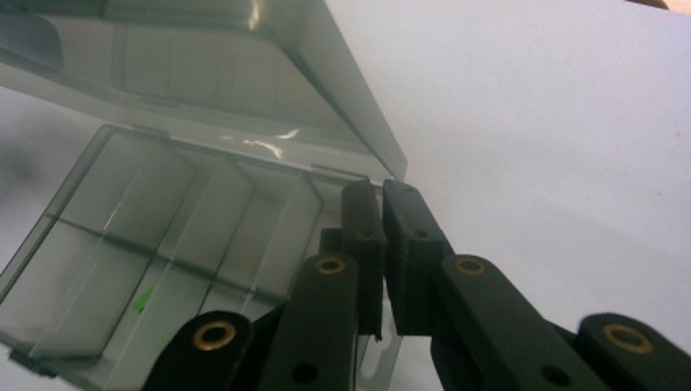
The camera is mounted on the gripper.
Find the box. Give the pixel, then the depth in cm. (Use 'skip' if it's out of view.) (163, 245), 22.3 cm
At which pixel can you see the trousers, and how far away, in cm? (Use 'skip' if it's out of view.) skip
